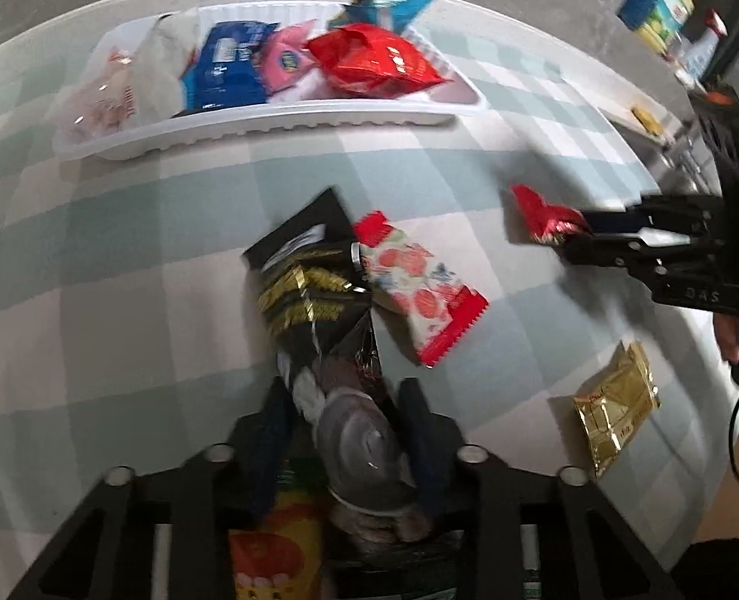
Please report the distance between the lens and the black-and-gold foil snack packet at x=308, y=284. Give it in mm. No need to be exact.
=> The black-and-gold foil snack packet at x=308, y=284 sits about 118 mm away.
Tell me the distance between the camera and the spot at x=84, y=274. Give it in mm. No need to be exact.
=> I'd estimate 117 mm.
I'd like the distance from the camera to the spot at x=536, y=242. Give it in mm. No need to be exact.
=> About 199 mm.
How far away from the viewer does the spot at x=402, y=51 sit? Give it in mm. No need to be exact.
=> It's about 172 mm away.
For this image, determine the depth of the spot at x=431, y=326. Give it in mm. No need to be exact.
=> 138 mm, roughly.
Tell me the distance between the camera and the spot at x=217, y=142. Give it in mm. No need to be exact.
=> Maybe 165 mm.
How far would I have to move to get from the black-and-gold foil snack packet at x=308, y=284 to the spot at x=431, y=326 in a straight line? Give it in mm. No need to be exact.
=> Around 53 mm.
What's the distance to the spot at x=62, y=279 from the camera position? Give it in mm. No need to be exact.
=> Maybe 112 mm.
